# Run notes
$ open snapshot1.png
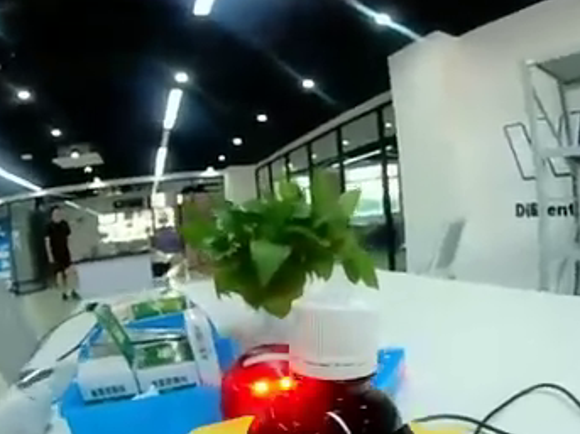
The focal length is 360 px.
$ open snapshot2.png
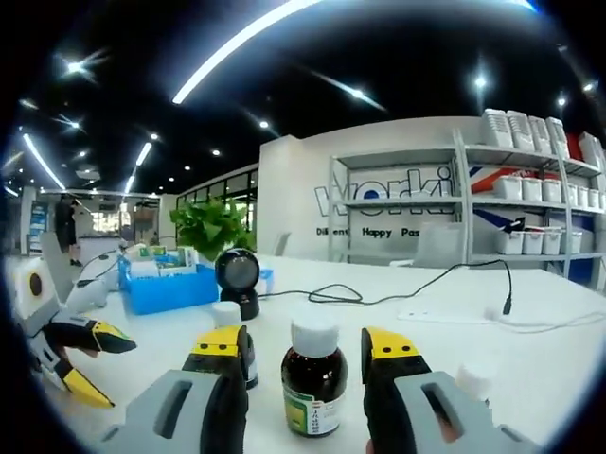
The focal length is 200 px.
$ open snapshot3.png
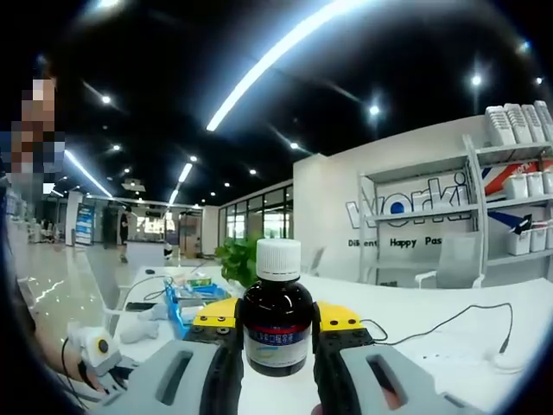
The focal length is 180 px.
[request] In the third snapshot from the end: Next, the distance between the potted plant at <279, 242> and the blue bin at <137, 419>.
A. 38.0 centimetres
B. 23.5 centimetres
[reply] A
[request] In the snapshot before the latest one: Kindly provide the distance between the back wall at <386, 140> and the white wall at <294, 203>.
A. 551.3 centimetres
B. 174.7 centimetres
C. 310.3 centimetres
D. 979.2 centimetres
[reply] B
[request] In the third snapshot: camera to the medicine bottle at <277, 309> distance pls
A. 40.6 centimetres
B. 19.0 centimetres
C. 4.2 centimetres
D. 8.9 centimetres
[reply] D
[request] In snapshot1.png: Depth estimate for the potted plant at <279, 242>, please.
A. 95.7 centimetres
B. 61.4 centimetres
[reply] B
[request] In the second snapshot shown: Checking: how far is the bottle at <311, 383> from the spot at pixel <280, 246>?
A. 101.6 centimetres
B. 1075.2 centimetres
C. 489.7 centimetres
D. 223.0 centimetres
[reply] D
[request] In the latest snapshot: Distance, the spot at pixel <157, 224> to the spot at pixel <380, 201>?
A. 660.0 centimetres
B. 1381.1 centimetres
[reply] A
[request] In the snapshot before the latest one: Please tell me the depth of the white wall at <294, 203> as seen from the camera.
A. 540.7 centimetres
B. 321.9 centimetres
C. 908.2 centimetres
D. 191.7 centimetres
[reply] B
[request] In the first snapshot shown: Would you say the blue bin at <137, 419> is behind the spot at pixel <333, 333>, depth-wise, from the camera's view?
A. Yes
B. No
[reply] A
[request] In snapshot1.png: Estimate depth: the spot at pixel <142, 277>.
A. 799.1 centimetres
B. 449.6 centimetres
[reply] B
